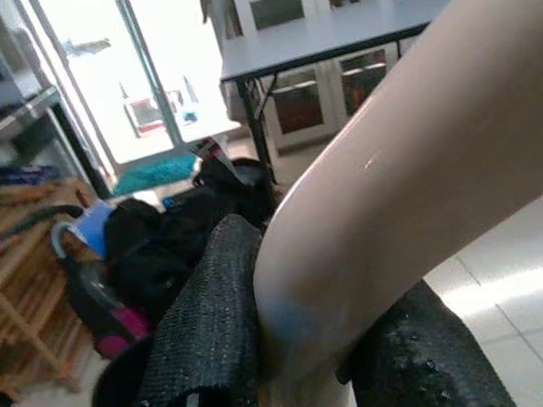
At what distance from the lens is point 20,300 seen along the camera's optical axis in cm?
110.0

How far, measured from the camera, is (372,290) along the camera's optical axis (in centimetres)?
6.0

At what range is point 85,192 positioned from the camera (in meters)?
1.38

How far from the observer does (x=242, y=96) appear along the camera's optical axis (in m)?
1.08

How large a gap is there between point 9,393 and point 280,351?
137.5 centimetres

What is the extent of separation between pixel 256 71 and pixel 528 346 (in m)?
0.95

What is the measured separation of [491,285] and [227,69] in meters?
0.96

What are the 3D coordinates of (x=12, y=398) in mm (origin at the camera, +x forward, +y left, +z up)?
(1122, 736, -555)

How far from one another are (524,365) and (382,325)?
3.549ft

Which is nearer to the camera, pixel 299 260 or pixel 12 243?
pixel 299 260

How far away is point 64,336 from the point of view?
46.02 inches

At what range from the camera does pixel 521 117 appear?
0.06 metres

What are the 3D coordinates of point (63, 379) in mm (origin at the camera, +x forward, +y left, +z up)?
(1079, 567, -480)

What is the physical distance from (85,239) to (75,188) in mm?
255

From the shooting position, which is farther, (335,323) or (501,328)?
(501,328)

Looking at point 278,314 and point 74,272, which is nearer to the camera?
point 278,314

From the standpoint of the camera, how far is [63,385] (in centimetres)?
114.9

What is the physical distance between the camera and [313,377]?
7.0cm

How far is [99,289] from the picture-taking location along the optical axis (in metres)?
1.11

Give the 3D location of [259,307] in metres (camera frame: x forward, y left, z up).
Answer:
(0.065, 0.002, -0.017)
